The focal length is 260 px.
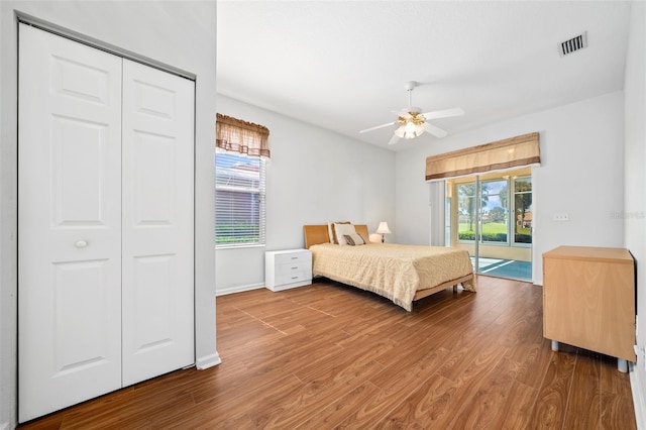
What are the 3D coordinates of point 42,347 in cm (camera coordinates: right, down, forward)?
(-143, 68, 134)

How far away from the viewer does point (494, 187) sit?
18.2ft

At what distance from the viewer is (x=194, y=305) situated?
180cm

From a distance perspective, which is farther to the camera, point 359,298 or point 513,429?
point 359,298

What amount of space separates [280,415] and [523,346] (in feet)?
6.50

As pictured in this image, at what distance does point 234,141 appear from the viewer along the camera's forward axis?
3.77 m

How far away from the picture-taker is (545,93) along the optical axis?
351cm

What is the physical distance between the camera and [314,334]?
7.75ft

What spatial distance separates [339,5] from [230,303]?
327 cm

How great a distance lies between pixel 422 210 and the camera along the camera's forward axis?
19.3 ft

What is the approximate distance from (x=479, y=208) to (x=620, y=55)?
2.95 m

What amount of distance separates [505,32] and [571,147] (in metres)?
2.60

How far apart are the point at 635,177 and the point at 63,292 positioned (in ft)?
12.6

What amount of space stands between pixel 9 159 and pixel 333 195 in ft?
13.9

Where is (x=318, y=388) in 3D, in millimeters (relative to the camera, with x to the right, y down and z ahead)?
(-28, 1056, 1607)

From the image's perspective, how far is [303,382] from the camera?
5.47ft

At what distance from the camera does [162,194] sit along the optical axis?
1682 mm

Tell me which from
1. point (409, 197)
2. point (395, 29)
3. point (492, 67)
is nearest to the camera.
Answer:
point (395, 29)

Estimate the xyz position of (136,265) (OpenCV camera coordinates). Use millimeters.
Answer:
(-1131, 309, 1600)

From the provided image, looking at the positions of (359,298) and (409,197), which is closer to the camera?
(359,298)

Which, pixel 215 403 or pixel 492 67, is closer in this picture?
pixel 215 403

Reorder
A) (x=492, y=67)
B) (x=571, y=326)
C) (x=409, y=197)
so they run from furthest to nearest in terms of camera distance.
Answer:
1. (x=409, y=197)
2. (x=492, y=67)
3. (x=571, y=326)

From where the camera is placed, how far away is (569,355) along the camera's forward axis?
1.97 meters
